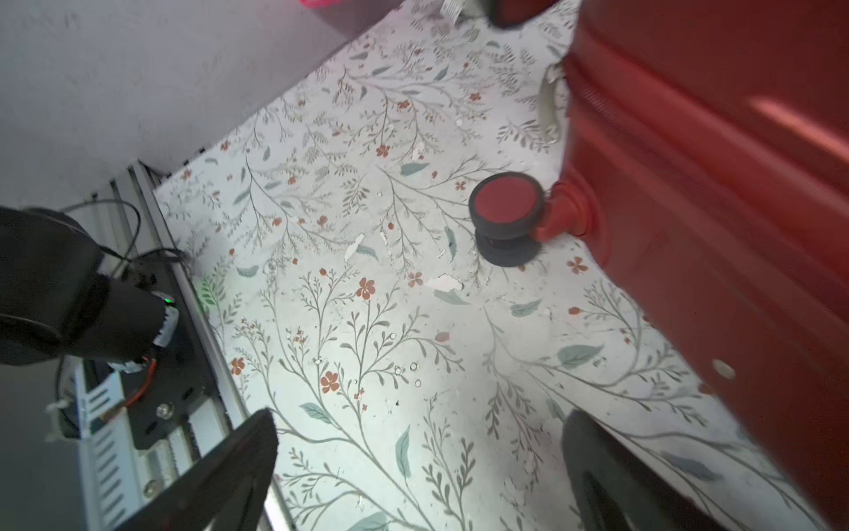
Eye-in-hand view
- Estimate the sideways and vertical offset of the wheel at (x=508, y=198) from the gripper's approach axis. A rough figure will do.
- Right 7 centimetres; up 3 centimetres.
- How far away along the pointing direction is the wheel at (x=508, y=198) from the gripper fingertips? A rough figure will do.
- 16 centimetres.
